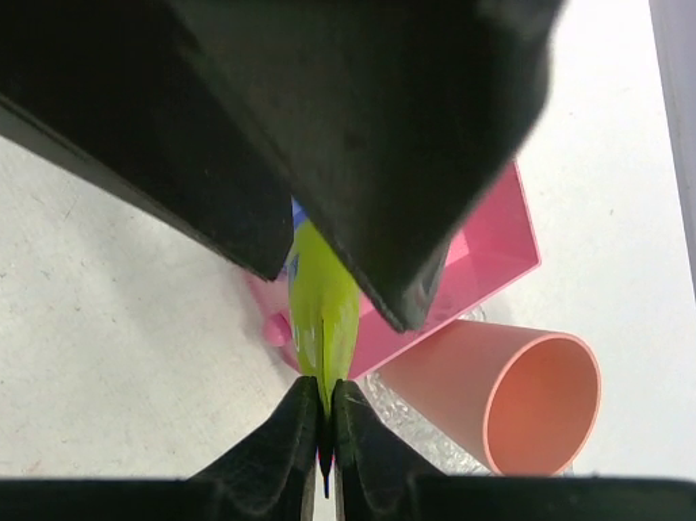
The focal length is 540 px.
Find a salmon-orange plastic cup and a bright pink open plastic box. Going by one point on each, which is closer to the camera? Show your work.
Salmon-orange plastic cup: at (540, 398), depth ≈ 33.2 cm
Bright pink open plastic box: at (486, 259), depth ≈ 37.7 cm
Comparison: 33.2 < 37.7
Closer to the camera: salmon-orange plastic cup
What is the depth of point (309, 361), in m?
0.140
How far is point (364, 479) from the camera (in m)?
0.077
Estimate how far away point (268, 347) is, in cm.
35.0
